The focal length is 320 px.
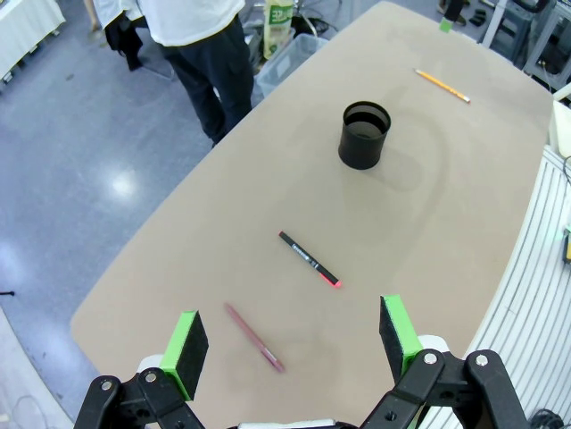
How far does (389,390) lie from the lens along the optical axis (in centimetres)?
44.7

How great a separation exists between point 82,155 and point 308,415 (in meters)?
2.111

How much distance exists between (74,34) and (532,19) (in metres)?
4.266

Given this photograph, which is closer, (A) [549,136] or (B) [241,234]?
(B) [241,234]

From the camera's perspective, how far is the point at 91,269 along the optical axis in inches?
60.72

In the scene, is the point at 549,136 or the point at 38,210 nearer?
the point at 549,136

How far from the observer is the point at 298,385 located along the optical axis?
1.514ft

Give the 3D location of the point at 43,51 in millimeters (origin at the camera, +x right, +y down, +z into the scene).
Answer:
(-2697, -1862, 2473)

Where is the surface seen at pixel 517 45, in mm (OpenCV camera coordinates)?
(1771, -1351, 1779)

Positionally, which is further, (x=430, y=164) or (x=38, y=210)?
(x=38, y=210)

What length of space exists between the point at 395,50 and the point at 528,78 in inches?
16.56

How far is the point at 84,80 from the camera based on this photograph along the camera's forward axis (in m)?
2.137

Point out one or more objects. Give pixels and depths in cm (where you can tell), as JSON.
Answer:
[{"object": "holder", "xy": [364, 135]}, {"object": "black pen", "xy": [310, 259], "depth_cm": 52.9}, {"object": "reddish-brown pen", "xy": [255, 337], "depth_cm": 49.0}]

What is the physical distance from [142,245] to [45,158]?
2037 mm

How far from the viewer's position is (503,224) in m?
0.535

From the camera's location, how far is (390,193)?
0.574 m

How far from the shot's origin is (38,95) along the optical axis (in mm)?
2164

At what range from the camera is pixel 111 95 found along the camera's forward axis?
202.8cm
